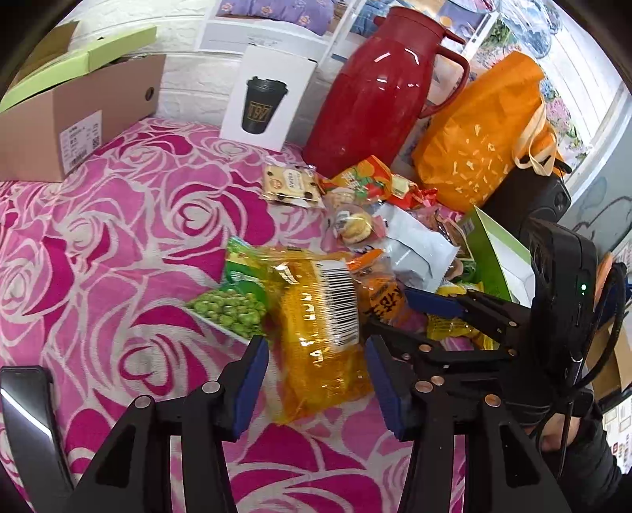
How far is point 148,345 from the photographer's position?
0.12 metres

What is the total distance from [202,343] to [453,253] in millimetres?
242

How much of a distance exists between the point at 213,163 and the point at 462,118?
349mm

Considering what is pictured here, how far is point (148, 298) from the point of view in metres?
0.14

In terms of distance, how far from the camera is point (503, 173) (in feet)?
1.18

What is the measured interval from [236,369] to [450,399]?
0.258ft

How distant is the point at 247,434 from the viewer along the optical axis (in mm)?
117

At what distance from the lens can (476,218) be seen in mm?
292

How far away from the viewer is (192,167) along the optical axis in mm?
221

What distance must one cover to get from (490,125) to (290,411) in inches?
18.47

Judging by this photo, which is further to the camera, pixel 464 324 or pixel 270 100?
pixel 270 100

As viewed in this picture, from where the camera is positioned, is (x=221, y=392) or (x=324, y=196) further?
(x=324, y=196)

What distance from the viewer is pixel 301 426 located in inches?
5.18

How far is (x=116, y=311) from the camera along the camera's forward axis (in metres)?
0.12

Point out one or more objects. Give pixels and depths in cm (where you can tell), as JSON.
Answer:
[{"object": "white pouch", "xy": [423, 252], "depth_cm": 21.8}, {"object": "pink rose cloth", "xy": [118, 245], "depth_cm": 14.7}, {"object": "yellow barcode packet", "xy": [319, 327], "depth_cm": 12.6}, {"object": "cookie packet", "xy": [292, 185], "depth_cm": 24.3}, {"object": "red thermos", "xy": [375, 95], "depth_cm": 23.7}, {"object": "green-edged box", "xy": [498, 256]}]

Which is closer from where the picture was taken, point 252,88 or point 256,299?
point 256,299

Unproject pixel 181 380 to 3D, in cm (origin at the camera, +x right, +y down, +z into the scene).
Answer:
(-8.3, 6.3, 12.1)

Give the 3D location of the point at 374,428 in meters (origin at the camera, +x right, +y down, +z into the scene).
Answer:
(0.040, 0.107, 0.145)
